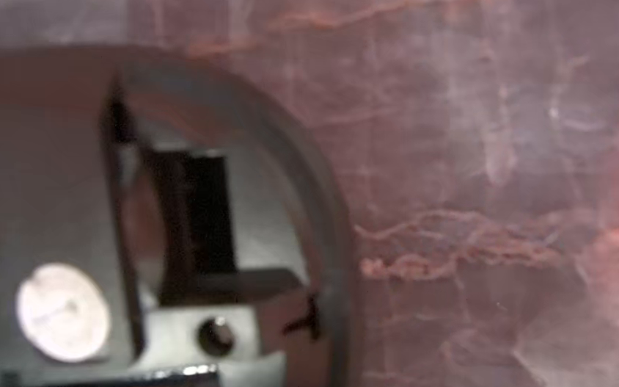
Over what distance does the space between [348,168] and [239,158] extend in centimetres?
2.8

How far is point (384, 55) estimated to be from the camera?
0.249 feet

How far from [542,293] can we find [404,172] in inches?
1.22

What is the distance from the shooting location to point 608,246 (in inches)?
3.11

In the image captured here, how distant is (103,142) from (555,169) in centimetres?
6.5

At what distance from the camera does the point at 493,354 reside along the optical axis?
84 mm

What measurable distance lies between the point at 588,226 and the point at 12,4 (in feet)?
0.313

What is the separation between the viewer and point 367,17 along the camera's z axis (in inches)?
2.96

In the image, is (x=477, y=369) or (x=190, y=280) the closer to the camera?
(x=190, y=280)

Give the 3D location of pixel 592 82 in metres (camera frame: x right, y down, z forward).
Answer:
(0.044, -0.016, 0.074)

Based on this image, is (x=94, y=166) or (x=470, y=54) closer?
(x=94, y=166)

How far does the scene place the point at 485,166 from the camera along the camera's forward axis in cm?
7.8

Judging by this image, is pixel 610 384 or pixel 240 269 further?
pixel 610 384

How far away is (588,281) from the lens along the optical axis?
80 mm

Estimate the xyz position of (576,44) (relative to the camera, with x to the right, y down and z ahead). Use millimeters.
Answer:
(40, -21, 73)

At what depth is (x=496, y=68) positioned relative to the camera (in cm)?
7.5

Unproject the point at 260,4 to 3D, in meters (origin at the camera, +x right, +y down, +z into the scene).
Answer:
(-0.007, -0.026, 0.076)

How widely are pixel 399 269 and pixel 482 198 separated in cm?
1.8

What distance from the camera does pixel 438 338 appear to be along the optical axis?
0.084 metres

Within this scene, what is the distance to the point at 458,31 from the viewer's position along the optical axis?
0.075 metres
